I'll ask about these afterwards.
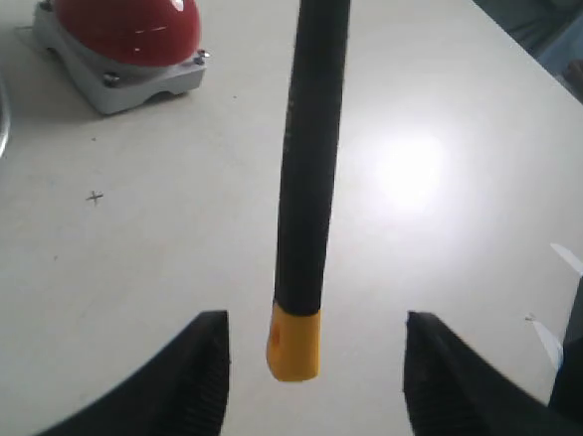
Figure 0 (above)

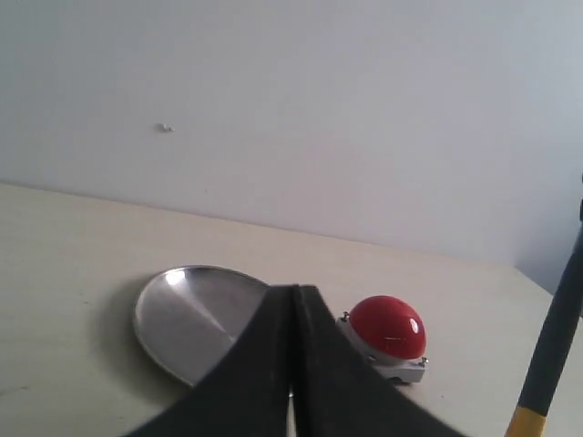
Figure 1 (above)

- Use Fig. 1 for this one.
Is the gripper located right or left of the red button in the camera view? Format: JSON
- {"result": "left"}
